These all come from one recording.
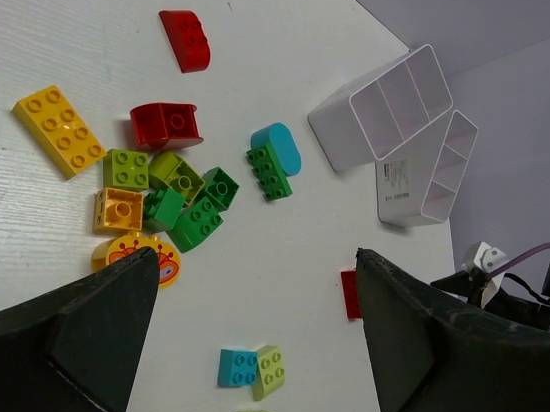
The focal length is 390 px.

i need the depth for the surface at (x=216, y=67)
0.439 meters
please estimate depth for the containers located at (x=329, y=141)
0.539 meters
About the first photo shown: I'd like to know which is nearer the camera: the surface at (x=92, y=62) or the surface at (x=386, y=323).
the surface at (x=386, y=323)
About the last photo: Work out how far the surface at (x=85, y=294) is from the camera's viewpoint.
0.095 meters
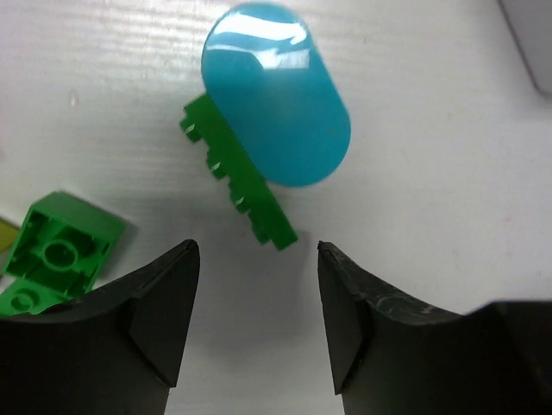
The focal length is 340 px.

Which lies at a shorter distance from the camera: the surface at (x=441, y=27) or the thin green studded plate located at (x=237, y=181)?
the thin green studded plate located at (x=237, y=181)
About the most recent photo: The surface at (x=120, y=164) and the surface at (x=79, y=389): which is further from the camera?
the surface at (x=120, y=164)
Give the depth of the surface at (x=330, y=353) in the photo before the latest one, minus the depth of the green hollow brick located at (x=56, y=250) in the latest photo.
0.360 meters
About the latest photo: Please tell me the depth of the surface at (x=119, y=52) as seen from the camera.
0.130 meters
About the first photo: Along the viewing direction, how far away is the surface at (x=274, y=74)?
0.507 meters
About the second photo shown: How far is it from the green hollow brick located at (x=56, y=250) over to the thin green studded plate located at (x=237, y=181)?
0.078 meters
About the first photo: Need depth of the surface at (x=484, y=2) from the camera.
0.709 meters
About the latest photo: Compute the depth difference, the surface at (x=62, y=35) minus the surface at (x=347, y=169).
-0.034 meters
